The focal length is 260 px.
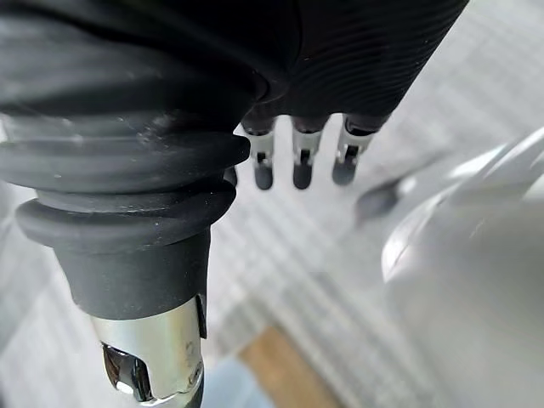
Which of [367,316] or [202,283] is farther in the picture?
[367,316]

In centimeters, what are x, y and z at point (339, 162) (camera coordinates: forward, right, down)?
(16.6, 4.8, -3.3)

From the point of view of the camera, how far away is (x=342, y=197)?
0.58 metres

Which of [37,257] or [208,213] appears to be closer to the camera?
[208,213]

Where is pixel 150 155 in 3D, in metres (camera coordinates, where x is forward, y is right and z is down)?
(0.052, -0.023, -0.012)

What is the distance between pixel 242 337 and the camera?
0.66 meters

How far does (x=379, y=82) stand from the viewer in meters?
0.08

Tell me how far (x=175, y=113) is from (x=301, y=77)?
1.83 inches

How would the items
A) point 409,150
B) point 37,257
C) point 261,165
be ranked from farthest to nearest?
1. point 37,257
2. point 409,150
3. point 261,165

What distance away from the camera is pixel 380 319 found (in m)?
0.54

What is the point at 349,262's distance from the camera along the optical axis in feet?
1.87

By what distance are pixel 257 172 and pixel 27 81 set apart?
13.8cm

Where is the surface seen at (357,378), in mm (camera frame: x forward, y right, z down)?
(563, 200, 359)

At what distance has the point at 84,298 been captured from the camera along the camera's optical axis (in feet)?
0.22

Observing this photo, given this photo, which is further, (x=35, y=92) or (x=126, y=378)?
(x=126, y=378)

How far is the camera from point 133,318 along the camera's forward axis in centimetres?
6.9

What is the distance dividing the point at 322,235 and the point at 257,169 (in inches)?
17.72

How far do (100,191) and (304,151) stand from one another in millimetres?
118

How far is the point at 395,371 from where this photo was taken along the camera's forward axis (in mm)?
534

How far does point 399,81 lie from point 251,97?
5.1 cm

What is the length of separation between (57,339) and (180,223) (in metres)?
1.25

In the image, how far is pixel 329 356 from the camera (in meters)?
0.59

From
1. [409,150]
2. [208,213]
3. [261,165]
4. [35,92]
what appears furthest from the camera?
[409,150]
